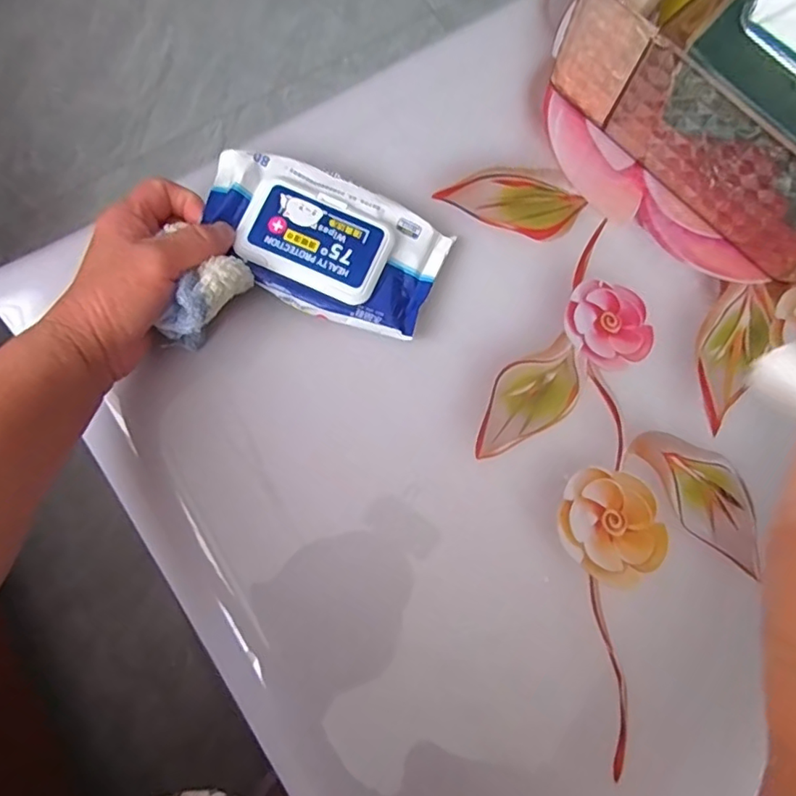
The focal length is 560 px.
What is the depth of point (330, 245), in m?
0.355
